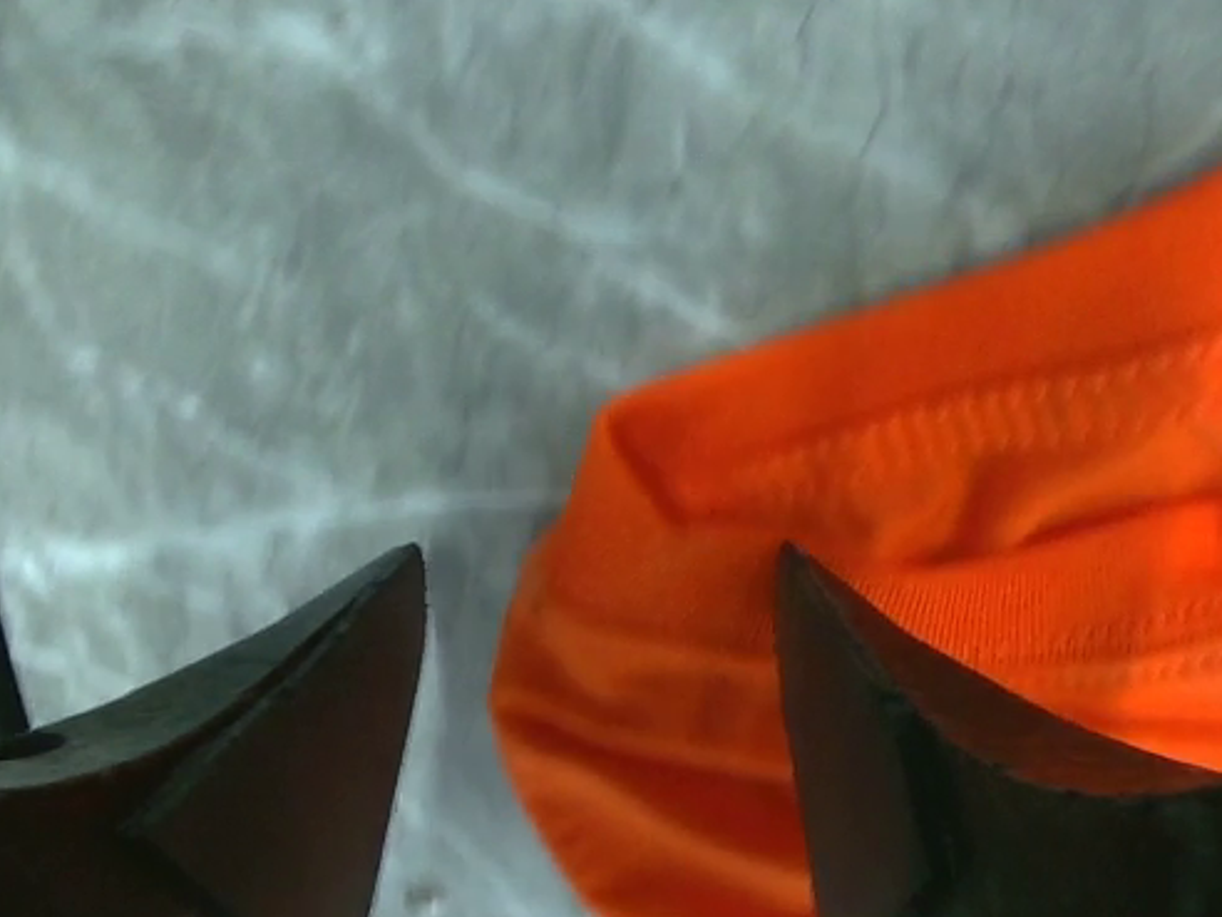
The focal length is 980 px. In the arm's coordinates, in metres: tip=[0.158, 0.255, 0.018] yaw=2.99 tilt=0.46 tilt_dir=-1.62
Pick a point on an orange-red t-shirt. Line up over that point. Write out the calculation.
Orange-red t-shirt: at (1022, 453)
Spot straight below the gripper: (596, 565)
Gap right in the picture ≈ 0.060 m
Gap up in the picture ≈ 0.021 m
Picture right, in the arm's axes = (cos(yaw), sin(yaw)) = (cos(2.99), sin(2.99)) = (-0.989, 0.151)
Picture up, in the arm's axes = (-sin(yaw), cos(yaw)) = (-0.151, -0.989)
Move = gap right × picture right + gap up × picture up = 0.060 × (-0.989, 0.151) + 0.021 × (-0.151, -0.989) = (-0.063, -0.012) m
Target = tip + move = (0.158, 0.255) + (-0.063, -0.012) = (0.095, 0.243) m
Length of the move = √((-0.063)² + (-0.012)²) = 0.064 m
Already lined up (within 0.02 m)? 0.064 ≥ 0.02, so no
